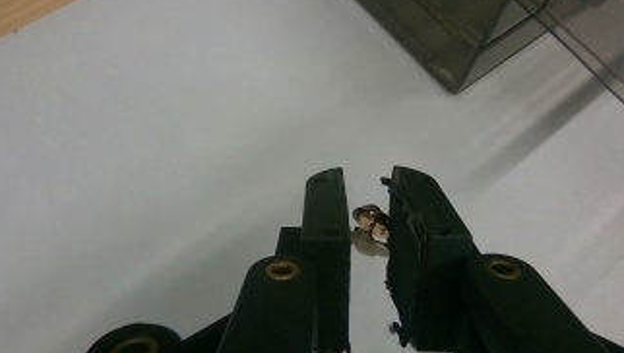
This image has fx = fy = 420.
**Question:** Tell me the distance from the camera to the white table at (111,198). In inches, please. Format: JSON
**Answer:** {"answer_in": 8.5}

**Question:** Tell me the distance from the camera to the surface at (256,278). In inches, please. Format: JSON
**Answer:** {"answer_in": 2.8}

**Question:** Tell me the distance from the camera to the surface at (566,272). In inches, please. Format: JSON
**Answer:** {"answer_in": 7.8}

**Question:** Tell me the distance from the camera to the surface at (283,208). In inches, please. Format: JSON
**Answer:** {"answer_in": 8.4}

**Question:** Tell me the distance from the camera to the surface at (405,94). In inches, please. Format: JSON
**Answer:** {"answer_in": 9.4}

